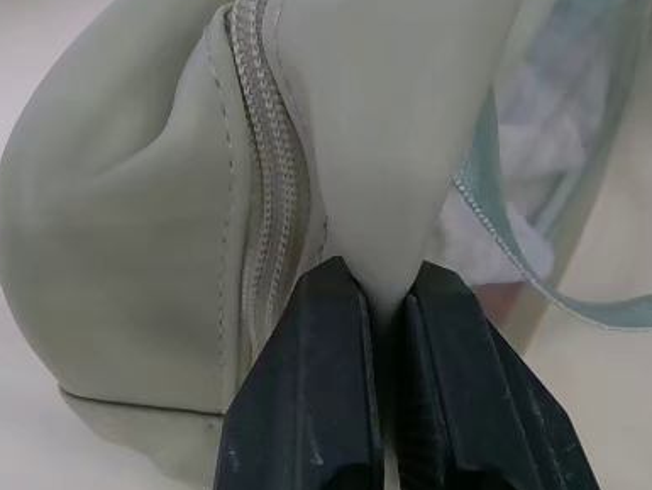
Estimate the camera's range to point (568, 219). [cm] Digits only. 24.3
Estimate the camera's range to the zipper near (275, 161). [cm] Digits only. 10.1
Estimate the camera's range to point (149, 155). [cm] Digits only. 10.6
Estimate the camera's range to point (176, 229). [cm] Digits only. 11.1
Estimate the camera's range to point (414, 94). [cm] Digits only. 8.6
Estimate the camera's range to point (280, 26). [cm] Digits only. 9.6
